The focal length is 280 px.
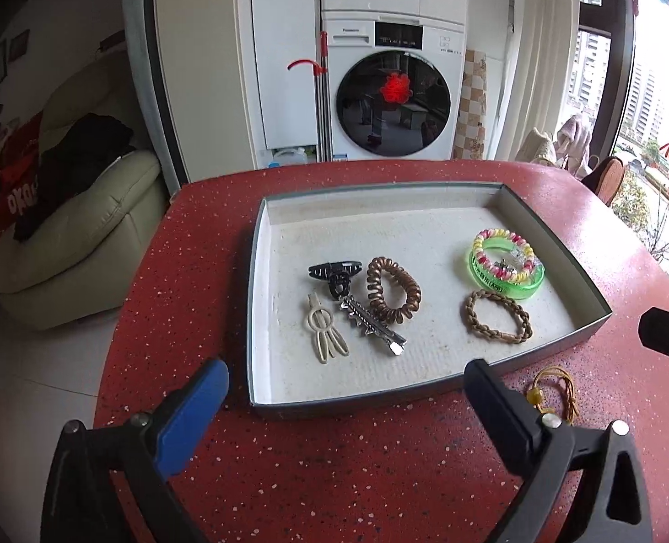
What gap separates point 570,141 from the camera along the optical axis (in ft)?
1.940

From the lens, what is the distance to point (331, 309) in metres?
0.218

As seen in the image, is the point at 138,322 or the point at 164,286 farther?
the point at 164,286

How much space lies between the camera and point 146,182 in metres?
0.736

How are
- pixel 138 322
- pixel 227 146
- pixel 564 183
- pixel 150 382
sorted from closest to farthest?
pixel 150 382 → pixel 138 322 → pixel 564 183 → pixel 227 146

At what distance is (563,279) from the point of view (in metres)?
0.216

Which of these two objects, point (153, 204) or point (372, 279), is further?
point (153, 204)

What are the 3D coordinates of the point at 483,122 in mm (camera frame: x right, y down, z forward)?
(725, -744, 1111)

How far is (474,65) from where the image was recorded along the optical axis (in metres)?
0.915

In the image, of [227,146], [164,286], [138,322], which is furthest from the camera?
[227,146]

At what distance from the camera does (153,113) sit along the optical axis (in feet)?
2.261

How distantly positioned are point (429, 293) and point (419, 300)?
30 millimetres

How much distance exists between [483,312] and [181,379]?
0.802ft

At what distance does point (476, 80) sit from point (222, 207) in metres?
1.292

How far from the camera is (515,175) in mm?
394

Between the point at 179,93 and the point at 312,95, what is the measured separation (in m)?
0.549

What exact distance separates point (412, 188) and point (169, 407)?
0.295 meters

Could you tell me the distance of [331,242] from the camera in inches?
10.82

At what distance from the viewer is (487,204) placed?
1.029 ft

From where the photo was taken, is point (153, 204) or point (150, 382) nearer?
point (150, 382)

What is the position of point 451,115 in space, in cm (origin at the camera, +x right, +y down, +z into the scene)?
(51.8, -70.9, 105.4)

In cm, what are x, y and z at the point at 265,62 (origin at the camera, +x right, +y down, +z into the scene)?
(-28.1, -82.6, 87.0)

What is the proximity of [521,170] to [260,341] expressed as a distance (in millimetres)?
512
